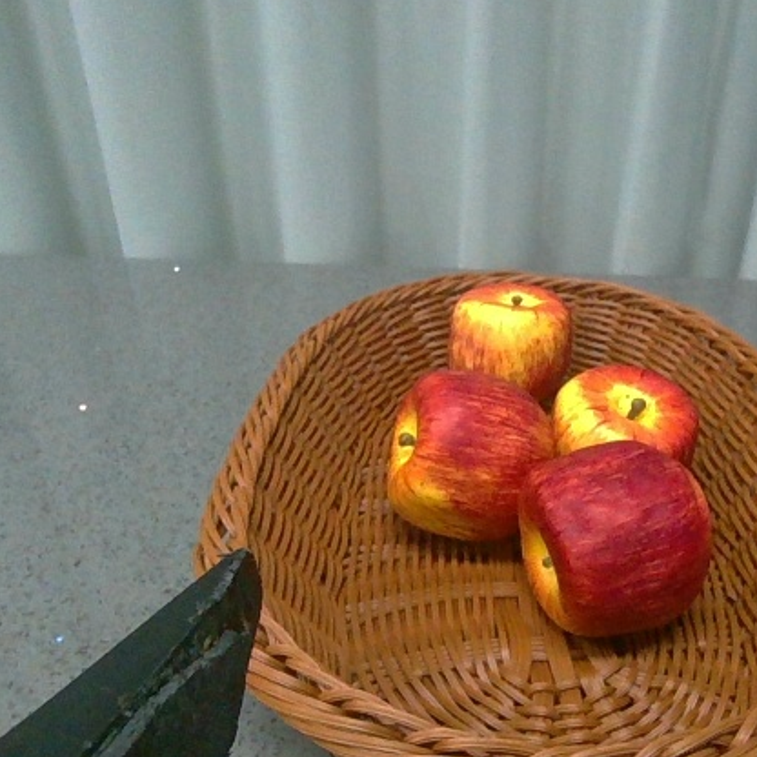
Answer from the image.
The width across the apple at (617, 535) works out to 6.9 cm.
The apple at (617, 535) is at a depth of 23.5 cm.
